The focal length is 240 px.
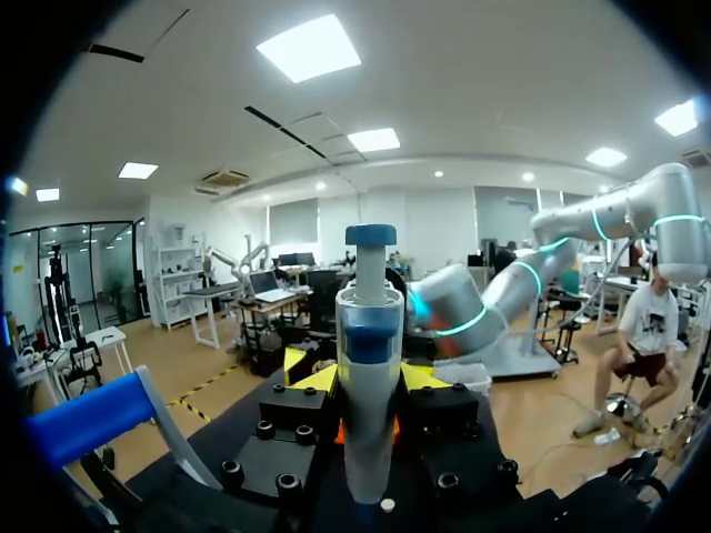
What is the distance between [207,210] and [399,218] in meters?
4.38

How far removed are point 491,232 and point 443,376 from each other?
163.95 inches

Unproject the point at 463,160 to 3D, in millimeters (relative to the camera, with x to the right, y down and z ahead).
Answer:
(1504, -1827, 3127)

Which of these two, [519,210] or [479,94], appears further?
[519,210]

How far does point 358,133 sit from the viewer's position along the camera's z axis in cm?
250.6

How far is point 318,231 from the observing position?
561.6cm

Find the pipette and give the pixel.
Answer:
(369, 323)

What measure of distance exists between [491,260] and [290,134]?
436.2 cm

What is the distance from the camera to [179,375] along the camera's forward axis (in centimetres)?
175.9

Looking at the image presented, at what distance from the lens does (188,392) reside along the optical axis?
1.52 meters

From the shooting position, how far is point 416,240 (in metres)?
5.00

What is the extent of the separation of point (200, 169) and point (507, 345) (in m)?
4.80

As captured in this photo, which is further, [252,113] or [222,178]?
[222,178]

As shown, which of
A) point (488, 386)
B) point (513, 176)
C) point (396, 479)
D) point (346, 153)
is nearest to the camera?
point (396, 479)

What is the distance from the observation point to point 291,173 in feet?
12.64

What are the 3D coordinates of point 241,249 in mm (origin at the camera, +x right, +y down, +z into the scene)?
(-3219, -732, 5425)

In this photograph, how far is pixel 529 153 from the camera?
8.674 feet

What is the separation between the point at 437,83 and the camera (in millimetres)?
1488
